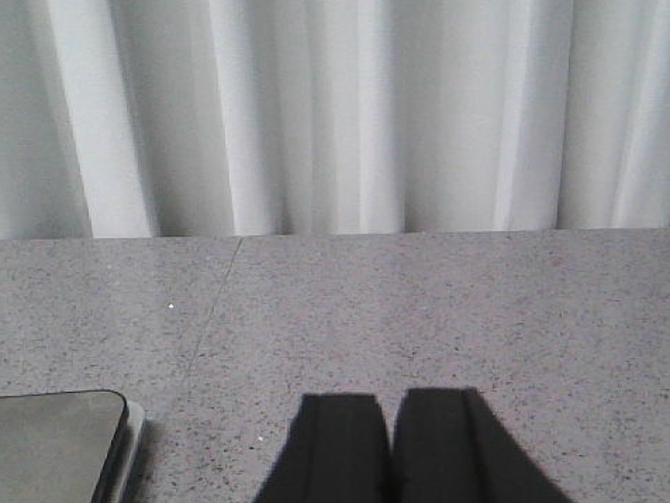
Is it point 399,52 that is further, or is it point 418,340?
point 399,52

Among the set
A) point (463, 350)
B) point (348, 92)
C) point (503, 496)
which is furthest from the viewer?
point (348, 92)

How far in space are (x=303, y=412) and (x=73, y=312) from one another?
1.794 ft

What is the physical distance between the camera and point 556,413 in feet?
1.504

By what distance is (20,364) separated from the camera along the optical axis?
540 mm

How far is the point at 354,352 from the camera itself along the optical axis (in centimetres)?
53.1

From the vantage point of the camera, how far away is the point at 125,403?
432 mm

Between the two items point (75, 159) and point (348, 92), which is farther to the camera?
point (75, 159)

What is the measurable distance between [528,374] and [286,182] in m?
0.342

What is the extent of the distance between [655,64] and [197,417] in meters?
0.516

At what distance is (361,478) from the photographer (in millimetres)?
87

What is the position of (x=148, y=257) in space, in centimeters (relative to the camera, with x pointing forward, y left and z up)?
(69.2, 18.2, -0.6)

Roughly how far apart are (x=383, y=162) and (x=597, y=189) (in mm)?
230

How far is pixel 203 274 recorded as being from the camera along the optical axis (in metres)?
0.656

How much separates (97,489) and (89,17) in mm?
440

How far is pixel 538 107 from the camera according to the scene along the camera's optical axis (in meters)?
0.667

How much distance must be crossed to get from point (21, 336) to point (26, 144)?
0.245 m

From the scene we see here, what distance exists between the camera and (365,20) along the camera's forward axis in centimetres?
63.4

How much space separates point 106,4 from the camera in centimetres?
63.5

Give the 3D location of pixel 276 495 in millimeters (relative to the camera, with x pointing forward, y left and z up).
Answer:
(83, 7, -29)

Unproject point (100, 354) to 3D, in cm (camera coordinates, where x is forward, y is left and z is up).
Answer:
(54.7, 18.0, -7.9)

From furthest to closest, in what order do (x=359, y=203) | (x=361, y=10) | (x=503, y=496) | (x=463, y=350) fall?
(x=359, y=203) > (x=361, y=10) > (x=463, y=350) > (x=503, y=496)

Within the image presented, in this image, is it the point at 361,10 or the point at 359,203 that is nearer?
the point at 361,10
